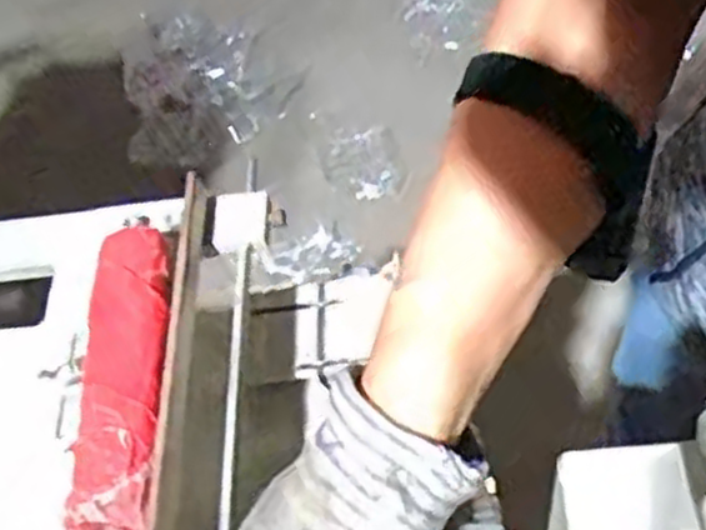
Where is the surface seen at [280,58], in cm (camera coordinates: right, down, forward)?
(-13.1, -37.8, 170.4)

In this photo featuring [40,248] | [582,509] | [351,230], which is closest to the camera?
[582,509]

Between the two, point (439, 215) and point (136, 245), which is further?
point (136, 245)

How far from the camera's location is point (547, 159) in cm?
34.1

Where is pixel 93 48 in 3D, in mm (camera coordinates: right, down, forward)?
(-477, -400, 1745)

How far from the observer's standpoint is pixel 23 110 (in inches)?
67.81

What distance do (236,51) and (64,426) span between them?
139.4 centimetres

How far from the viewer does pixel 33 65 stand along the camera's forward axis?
66.81 inches

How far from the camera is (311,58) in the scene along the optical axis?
67.10 inches

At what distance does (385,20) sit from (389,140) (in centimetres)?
29.9

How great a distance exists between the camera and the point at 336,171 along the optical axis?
5.095 feet

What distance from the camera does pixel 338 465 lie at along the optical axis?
1.057 feet

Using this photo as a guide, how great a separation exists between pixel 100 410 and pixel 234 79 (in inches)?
53.35

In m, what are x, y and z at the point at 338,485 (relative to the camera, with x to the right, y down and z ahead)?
(-0.005, 0.076, 0.319)

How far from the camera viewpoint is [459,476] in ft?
1.052

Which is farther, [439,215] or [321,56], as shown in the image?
[321,56]

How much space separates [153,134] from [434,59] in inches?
20.52

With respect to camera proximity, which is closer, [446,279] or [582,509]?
[446,279]

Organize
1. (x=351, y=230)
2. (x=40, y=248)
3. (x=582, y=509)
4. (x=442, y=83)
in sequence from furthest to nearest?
1. (x=442, y=83)
2. (x=351, y=230)
3. (x=40, y=248)
4. (x=582, y=509)

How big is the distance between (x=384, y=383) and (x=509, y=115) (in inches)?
4.30

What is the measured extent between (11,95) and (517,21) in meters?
1.540

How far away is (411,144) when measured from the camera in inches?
62.09

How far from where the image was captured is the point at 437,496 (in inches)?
12.66
